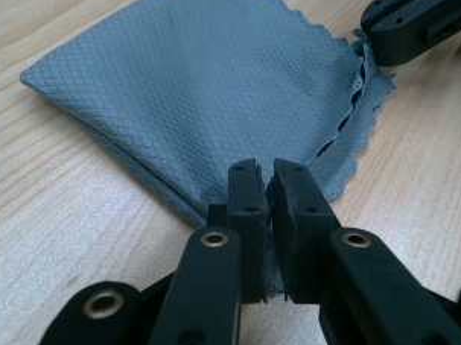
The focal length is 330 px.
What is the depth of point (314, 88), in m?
0.147
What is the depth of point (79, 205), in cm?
10.9
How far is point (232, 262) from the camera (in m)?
0.060
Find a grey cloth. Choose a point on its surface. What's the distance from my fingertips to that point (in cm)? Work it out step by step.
Where the fingertips would meet: at (261, 190), depth ≈ 11.4 cm
Grey cloth: at (204, 82), depth ≈ 13.1 cm
Ahead = object depth − fingertip depth = 13.1 − 11.4 = 1.7 cm
Right of the fingertips ≈ -2.1 cm
Down from the fingertips ≈ -4.2 cm
Straight-line distance = √(ahead² + right² + down²) = √(1.7² + (-2.1)² + (-4.2)²) = 5.0 cm
